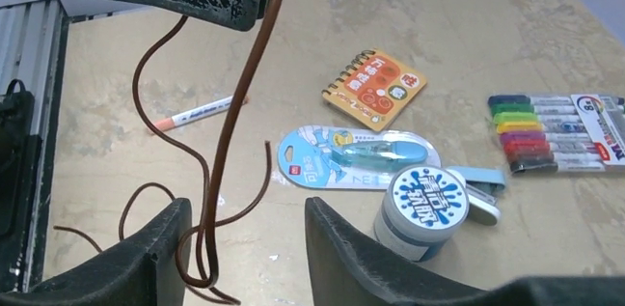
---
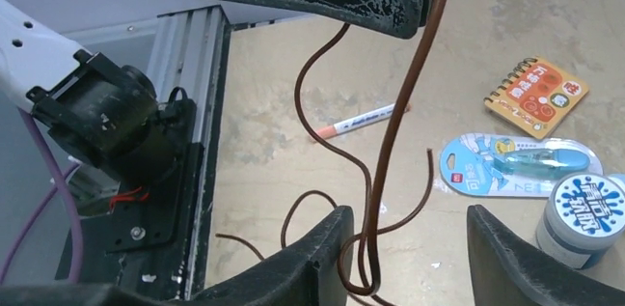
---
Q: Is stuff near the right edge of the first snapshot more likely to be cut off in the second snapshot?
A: Yes
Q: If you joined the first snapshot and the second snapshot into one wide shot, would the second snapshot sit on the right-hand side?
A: No
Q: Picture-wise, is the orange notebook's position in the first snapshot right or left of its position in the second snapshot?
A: Left
